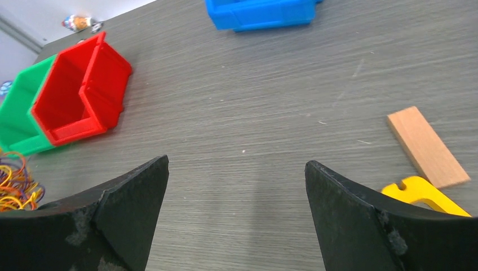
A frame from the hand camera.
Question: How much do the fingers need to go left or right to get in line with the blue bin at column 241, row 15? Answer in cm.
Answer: Right: 0.4 cm.

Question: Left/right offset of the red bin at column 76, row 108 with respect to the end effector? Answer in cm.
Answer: Left: 31.1 cm.

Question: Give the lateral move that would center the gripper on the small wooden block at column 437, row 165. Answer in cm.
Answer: Right: 16.5 cm.

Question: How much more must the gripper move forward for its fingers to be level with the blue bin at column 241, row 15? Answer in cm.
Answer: 26.9 cm.

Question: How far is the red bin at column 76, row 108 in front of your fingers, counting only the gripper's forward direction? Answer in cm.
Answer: 25.2 cm.

